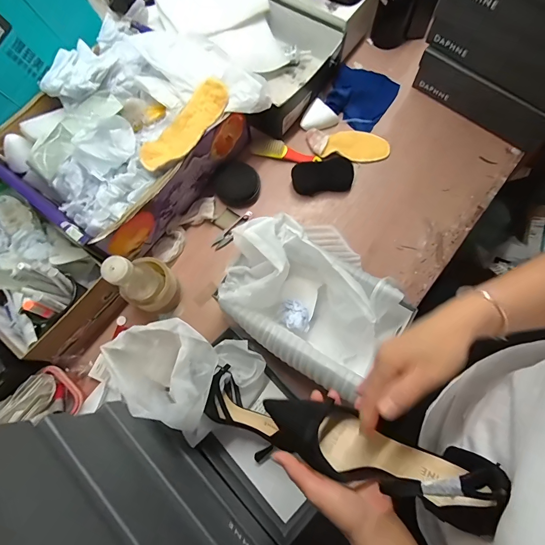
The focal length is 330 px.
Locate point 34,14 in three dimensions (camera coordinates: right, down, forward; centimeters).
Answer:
(-39.4, -42.8, 54.9)

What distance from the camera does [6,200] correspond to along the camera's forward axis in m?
0.602

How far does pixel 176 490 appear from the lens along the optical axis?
1.269 ft

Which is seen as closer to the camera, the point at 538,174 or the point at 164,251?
the point at 164,251

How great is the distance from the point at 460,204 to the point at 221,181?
48.8 cm

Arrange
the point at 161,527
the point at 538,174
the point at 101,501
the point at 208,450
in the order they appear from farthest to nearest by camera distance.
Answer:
1. the point at 538,174
2. the point at 208,450
3. the point at 161,527
4. the point at 101,501

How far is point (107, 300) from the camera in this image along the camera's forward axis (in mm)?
594

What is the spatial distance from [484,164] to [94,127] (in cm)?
76.6

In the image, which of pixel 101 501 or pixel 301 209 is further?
pixel 301 209

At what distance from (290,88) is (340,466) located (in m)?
0.761

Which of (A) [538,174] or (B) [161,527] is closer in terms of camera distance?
(B) [161,527]

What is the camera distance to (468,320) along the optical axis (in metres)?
0.318

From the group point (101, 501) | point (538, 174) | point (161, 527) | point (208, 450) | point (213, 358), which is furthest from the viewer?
point (538, 174)

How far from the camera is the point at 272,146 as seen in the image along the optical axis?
2.338 ft

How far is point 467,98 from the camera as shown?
713 mm

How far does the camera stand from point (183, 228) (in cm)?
68.0

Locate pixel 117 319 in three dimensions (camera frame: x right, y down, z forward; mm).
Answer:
(-296, 90, 632)

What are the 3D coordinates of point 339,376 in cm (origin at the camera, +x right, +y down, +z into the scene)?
(10.0, 15.6, 49.6)

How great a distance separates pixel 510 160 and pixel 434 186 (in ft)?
0.572

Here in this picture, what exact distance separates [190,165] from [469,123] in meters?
0.610

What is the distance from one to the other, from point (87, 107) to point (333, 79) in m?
0.512

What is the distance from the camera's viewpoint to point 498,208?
102.8 centimetres

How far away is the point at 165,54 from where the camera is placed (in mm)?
612
